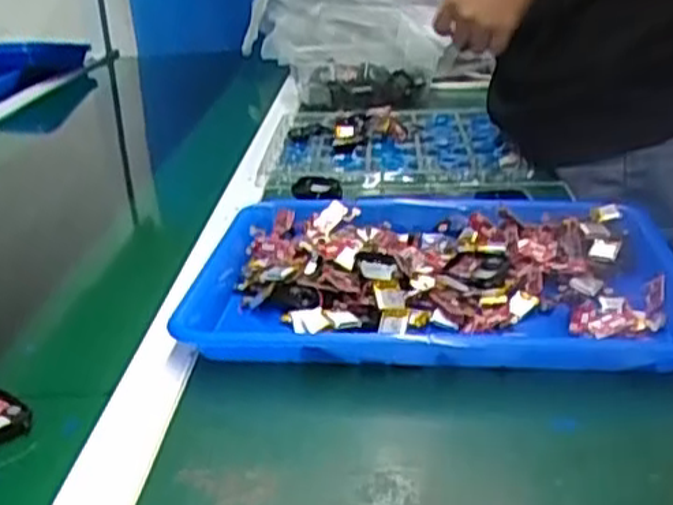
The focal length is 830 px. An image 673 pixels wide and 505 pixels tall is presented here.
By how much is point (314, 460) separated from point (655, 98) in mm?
545

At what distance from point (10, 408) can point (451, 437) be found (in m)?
0.252

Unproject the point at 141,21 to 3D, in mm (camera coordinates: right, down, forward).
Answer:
(-478, -567, 2038)

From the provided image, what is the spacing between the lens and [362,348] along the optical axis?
498 mm

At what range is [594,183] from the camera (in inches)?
31.86

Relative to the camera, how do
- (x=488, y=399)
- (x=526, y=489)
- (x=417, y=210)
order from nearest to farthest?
(x=526, y=489) < (x=488, y=399) < (x=417, y=210)

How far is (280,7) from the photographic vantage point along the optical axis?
134.1 cm

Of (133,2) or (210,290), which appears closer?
(210,290)

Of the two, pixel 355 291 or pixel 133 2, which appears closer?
pixel 355 291

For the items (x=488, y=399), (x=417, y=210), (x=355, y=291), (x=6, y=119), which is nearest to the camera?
(x=488, y=399)

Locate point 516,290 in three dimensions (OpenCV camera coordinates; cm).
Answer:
(12.2, 2.5, 56.4)

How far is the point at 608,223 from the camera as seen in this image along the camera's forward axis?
641mm

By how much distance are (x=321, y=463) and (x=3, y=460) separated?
18.8cm

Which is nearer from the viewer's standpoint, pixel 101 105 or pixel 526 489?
pixel 526 489

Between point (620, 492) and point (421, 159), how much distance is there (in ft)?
1.714

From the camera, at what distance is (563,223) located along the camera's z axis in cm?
63.9

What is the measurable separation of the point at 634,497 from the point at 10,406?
0.342 m

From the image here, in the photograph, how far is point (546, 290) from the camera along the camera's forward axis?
56.9cm

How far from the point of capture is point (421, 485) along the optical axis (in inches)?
15.98

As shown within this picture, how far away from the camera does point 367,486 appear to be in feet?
1.337

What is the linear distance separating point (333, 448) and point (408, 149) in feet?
1.728

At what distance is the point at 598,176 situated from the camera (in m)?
0.795

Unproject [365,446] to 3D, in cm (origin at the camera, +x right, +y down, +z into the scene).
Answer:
(1.5, 10.2, 43.5)
